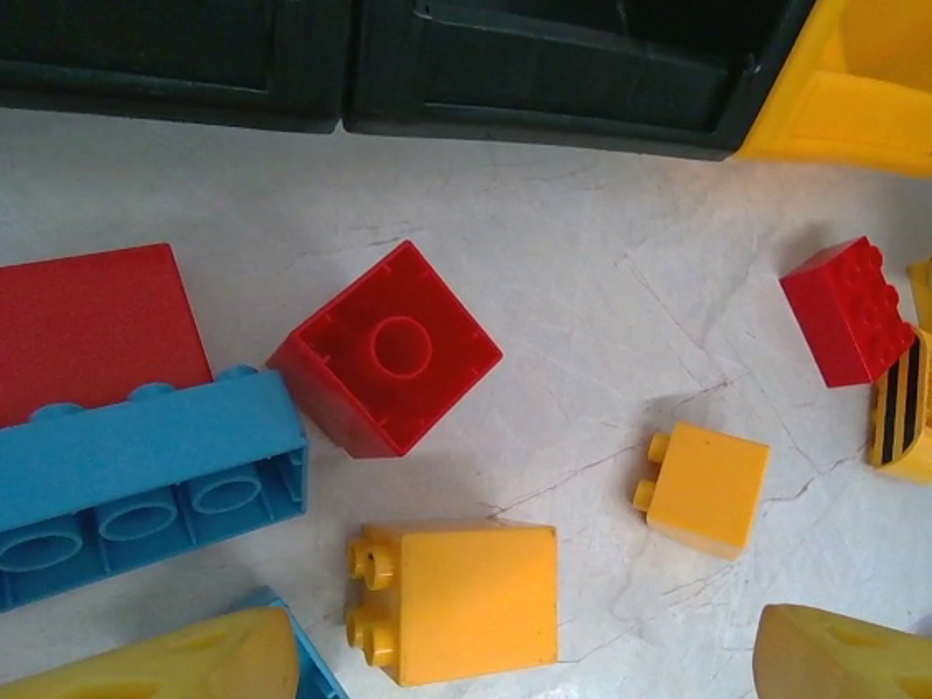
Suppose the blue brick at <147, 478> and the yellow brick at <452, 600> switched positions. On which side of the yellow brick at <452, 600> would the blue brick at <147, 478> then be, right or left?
right
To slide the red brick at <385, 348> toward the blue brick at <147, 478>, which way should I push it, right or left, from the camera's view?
left
